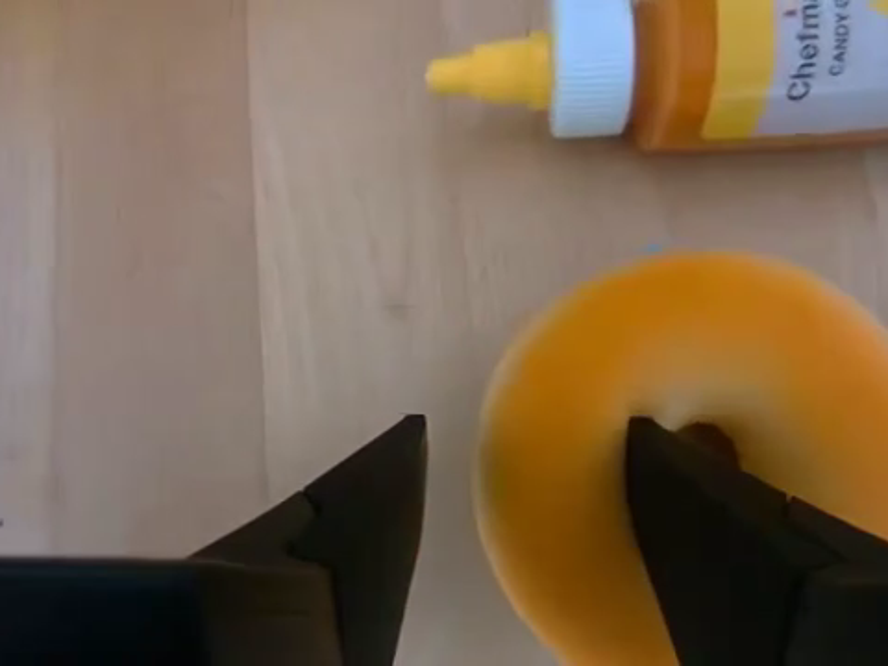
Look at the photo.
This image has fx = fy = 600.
**Question:** Would the yellow candy-colour bottle at pixel <694, 74> be close enough for the gripper if its fingertips can move just 4 cm?
**Answer:** No

**Question:** Would a rightward motion of the gripper carry it toward the orange doughnut at pixel <707, 339>?
**Answer:** Yes

**Question:** Based on this camera view, which vertical direction (up or down) moves the gripper away from the orange doughnut at pixel <707, 339>?
**Answer:** Down

